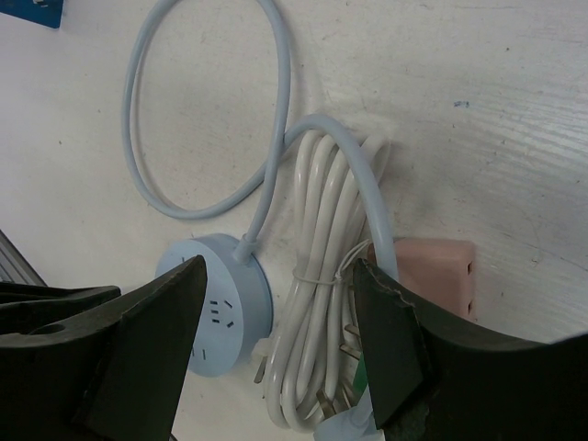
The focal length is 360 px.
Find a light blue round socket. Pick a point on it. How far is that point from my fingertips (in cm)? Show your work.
Where the fingertips would meet: at (278, 266), depth ≈ 14.9 cm
Light blue round socket: at (237, 311), depth ≈ 23.0 cm
Ahead = object depth − fingertip depth = 23.0 − 14.9 = 8.1 cm
Right of the fingertips ≈ -3.0 cm
Down from the fingertips ≈ 3.8 cm
Distance = √(ahead² + right² + down²) = √(8.1² + (-3.0)² + 3.8²) = 9.4 cm
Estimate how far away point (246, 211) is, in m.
0.257
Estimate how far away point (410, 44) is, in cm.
17.8
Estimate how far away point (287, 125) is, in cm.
22.8
